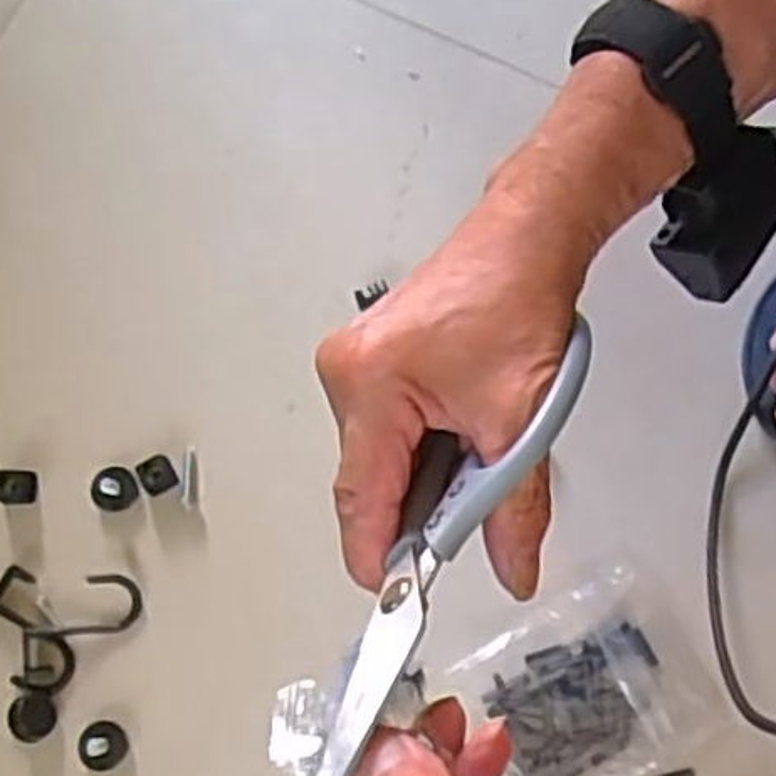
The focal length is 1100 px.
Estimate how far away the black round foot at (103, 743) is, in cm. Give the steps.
Edge pixels: (103, 719), (103, 773)
Actual span ~ 2.3 cm
Span in the image = 773 - 719 = 54 px
Depth = focal length * actual span / span in the image = 1100 * 2.3 / 54 = 46.9 cm
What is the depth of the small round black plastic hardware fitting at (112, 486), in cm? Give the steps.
Edge pixels: (90, 489), (139, 489)
Actual span ~ 2.3 cm
Span in the image = 139 - 90 = 49 px
Depth = focal length * actual span / span in the image = 1100 * 2.3 / 49 = 51.6 cm
